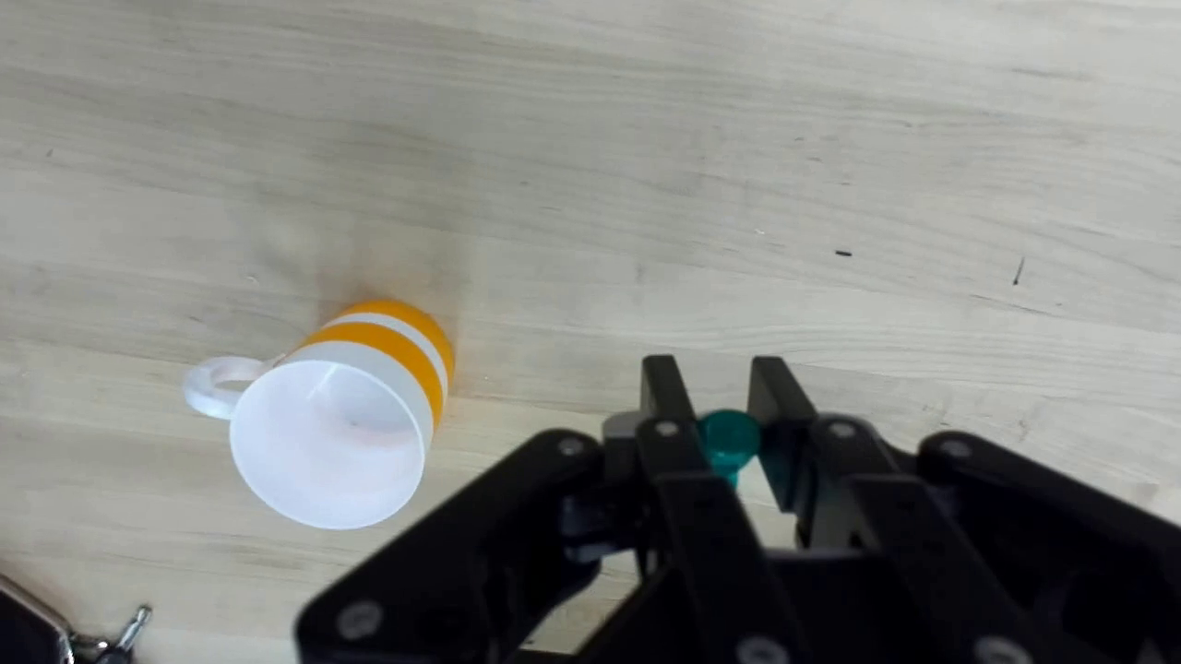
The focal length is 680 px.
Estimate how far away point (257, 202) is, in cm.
30.7
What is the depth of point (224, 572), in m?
0.379
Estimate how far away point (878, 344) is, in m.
0.337
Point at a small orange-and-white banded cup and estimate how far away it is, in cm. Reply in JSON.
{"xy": [334, 413], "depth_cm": 32.6}
